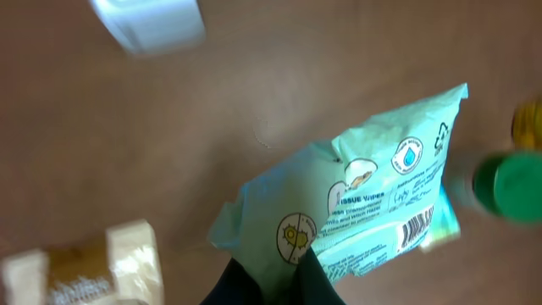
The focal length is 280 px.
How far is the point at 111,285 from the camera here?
0.951 feet

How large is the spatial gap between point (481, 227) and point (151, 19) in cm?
44.5

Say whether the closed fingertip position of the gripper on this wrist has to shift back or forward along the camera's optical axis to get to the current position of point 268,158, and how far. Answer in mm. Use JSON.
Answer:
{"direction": "forward", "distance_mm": 226}

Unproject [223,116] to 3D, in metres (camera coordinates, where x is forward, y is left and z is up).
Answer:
(0.317, 0.055, 0.042)

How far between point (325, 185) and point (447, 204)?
31.3 centimetres

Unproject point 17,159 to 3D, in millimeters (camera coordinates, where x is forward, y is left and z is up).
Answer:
(301, 282, -7)

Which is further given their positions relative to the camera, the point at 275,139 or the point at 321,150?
the point at 275,139

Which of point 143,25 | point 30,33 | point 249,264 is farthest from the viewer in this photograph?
point 30,33

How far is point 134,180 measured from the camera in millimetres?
311

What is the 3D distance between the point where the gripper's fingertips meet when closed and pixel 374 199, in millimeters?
41

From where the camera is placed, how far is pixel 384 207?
102 millimetres

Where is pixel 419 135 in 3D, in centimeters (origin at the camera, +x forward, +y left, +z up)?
(9.7, -5.2, 0.6)

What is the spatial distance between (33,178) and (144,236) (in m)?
0.139

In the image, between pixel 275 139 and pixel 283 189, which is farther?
pixel 275 139

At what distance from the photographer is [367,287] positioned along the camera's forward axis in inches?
13.07

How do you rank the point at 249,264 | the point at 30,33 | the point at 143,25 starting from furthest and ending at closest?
the point at 30,33 → the point at 143,25 → the point at 249,264

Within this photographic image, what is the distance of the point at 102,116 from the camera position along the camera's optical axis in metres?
0.307

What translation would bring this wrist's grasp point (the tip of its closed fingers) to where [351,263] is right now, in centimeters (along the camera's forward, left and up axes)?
(1.0, -3.1, -0.9)

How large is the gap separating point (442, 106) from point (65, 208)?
367mm

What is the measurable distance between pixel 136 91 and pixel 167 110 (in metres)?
0.040

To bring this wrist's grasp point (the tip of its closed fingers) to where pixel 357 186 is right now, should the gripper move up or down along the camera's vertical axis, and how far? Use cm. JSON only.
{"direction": "up", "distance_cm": 2.3}

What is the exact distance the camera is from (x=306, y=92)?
1.059 ft

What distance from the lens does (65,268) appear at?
0.285m

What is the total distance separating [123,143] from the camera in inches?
12.17

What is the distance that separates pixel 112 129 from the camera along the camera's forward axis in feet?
1.011

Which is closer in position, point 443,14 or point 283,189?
point 283,189

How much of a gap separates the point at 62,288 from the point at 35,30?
11.01 inches
